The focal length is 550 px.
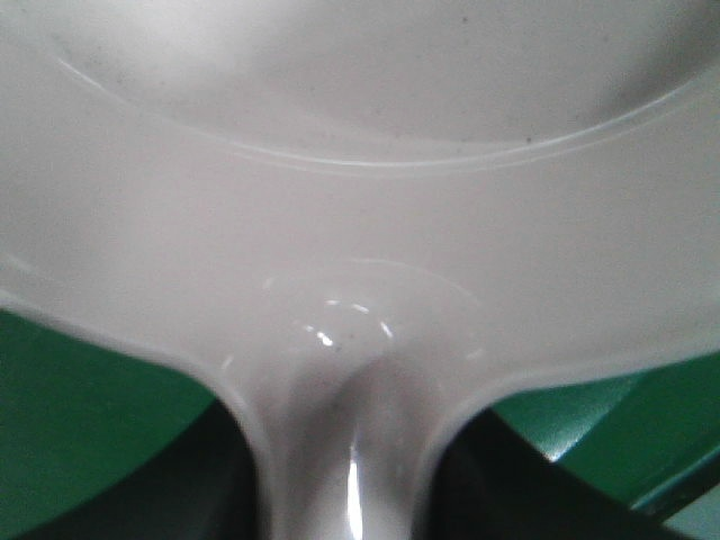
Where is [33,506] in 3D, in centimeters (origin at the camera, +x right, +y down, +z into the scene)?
(-13.3, 11.3, 24.0)

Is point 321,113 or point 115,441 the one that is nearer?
point 321,113

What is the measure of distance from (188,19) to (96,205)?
40 millimetres

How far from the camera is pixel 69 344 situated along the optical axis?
0.625 ft

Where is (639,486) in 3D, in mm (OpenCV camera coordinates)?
(109, 89, 206)

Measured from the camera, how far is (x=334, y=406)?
0.307 feet

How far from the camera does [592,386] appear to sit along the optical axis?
0.602 feet

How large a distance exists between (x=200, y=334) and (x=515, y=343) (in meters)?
0.06

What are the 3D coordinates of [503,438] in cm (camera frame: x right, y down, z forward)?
(2.3, 2.8, 8.1)

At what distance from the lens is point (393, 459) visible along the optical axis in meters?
0.09

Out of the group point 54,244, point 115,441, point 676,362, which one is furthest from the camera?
point 115,441

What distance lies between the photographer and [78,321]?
133mm

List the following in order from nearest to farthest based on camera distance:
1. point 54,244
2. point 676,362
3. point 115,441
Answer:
point 54,244
point 676,362
point 115,441

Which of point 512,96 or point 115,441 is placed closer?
point 512,96

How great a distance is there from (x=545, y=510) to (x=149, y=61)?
0.10 m

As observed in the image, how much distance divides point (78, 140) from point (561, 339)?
0.335ft

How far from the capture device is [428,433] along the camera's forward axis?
3.46 inches

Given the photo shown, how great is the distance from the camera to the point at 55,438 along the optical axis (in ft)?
0.71

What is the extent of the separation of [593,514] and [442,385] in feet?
0.12

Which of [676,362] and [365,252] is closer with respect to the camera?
[365,252]

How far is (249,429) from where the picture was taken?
8.5 cm

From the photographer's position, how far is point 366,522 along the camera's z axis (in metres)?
0.09

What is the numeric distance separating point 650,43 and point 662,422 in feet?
0.46
